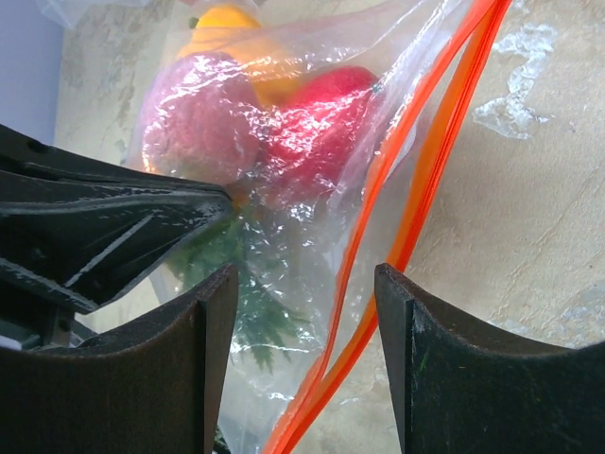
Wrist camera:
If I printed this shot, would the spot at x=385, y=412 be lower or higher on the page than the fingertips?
Lower.
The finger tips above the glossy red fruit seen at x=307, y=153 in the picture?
No.
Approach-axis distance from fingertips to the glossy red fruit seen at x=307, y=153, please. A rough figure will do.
7 centimetres.
